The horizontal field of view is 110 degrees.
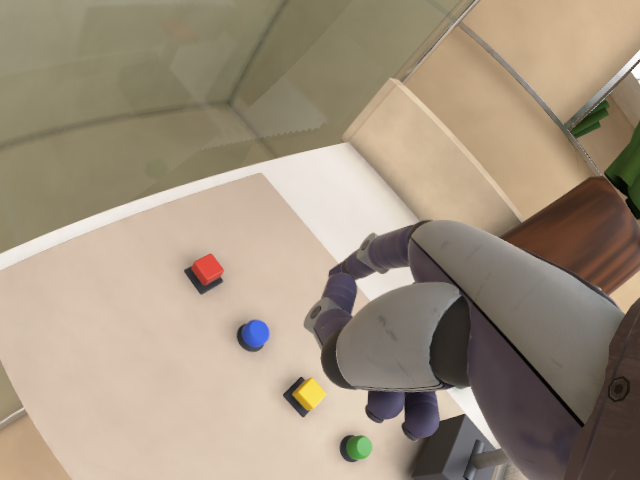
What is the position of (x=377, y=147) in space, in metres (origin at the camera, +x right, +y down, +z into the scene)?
(0.121, -0.195, 0.674)

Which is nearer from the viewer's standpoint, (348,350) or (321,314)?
(348,350)

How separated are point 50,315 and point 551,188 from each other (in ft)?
5.309

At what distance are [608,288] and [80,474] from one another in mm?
659

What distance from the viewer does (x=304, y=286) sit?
399 mm

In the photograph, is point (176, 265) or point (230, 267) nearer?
point (176, 265)

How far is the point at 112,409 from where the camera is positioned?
20.6 centimetres

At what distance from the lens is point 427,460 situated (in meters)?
0.300

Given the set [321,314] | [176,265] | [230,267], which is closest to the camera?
[321,314]

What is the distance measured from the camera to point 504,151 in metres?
1.274

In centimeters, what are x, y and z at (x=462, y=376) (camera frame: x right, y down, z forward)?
(3.5, 3.4, 7.2)

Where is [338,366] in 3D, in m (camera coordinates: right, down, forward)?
(0.006, 0.043, 0.108)

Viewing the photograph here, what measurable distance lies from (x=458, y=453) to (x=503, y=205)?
454 mm

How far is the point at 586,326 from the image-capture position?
0.046m

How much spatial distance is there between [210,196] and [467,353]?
0.378m

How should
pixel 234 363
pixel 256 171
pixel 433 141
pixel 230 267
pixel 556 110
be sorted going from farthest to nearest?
pixel 556 110 → pixel 433 141 → pixel 256 171 → pixel 230 267 → pixel 234 363

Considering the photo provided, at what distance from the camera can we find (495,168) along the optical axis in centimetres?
132.5

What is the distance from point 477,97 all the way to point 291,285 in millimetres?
1318

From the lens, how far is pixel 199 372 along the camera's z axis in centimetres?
26.9

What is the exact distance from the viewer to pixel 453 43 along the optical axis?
1.214 meters

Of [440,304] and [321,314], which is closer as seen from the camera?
[440,304]

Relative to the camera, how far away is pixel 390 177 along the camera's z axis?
0.682m

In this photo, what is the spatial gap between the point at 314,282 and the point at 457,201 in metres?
0.371
